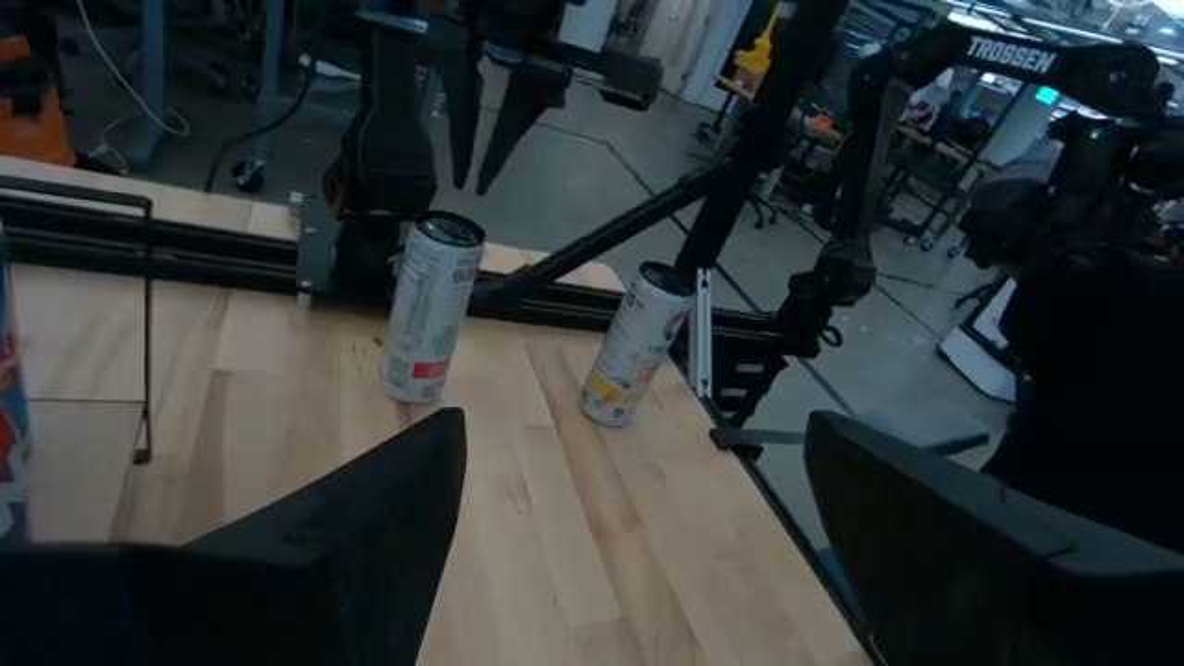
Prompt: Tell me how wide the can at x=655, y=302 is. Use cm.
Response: 5.5

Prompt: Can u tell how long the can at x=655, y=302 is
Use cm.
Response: 16.1

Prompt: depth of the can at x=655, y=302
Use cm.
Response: 51.1

